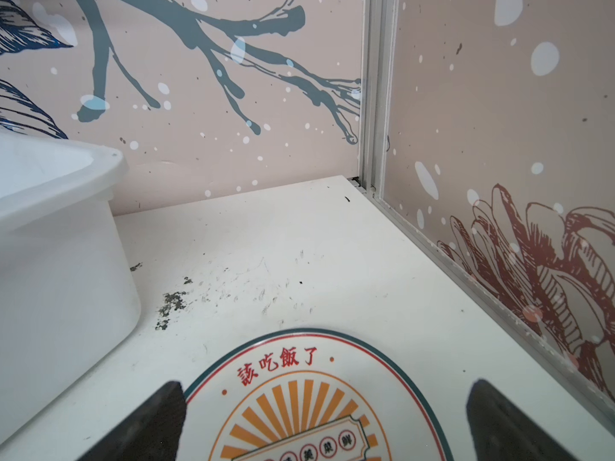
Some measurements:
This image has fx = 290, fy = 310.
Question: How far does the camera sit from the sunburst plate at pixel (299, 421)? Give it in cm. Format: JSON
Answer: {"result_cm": 20.0}

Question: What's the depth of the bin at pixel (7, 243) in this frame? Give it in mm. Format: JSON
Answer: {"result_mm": 165}

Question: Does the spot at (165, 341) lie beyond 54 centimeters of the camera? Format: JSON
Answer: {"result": false}

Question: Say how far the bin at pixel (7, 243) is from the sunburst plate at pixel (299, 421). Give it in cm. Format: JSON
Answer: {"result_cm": 19.7}

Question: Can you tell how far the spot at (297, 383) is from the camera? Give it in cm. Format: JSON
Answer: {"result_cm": 22.1}

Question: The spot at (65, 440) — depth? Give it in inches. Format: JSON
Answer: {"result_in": 8.0}

